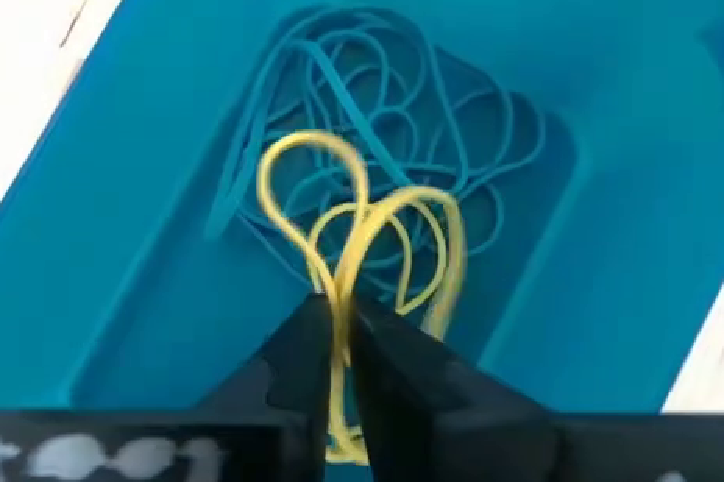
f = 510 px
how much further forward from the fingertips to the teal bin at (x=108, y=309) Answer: 0.043 m.
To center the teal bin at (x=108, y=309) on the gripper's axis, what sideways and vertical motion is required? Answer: 0.069 m to the left; 0.022 m down.
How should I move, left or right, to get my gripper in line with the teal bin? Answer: Left.
